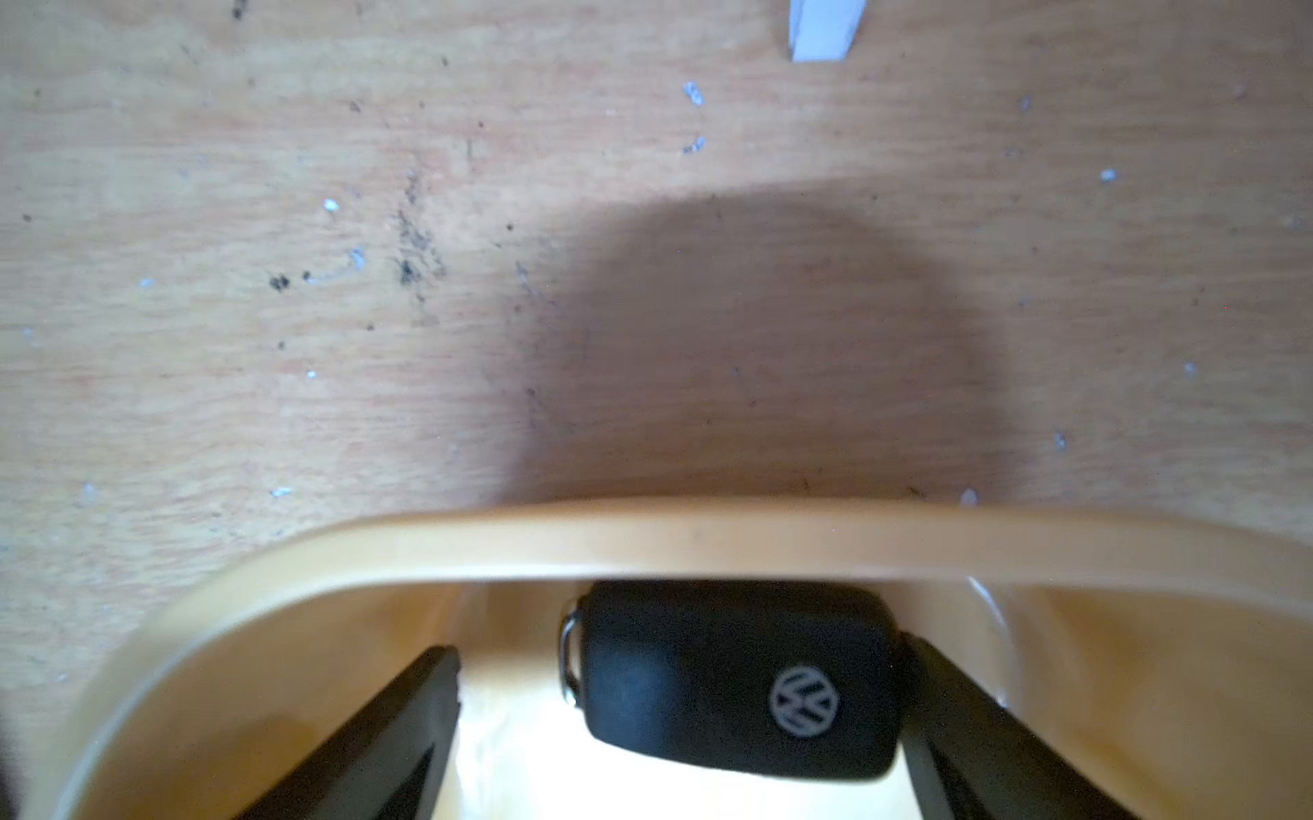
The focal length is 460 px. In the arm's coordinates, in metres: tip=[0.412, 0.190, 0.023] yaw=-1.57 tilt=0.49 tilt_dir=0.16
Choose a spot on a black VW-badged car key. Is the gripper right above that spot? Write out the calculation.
Black VW-badged car key: pixel (739, 682)
Spot straight below the gripper: (667, 667)
Offset right in the image ≈ 0.014 m
Offset up in the image ≈ 0.003 m
Image right, in the arm's axes = (cos(yaw), sin(yaw)) = (cos(-1.57), sin(-1.57)) = (0.001, -1.000)
Image up, in the arm's axes = (-sin(yaw), cos(yaw)) = (1.000, 0.001)
Move = offset right × image right + offset up × image up = 0.014 × (0.001, -1.000) + 0.003 × (1.000, 0.001) = (0.003, -0.014) m
Target = tip + move = (0.412, 0.190) + (0.003, -0.014) = (0.415, 0.176) m
Distance to move = √(0.003² + (-0.014)²) = 0.014 m
Lined up (within 0.02 m)? 0.014 < 0.02, so yes
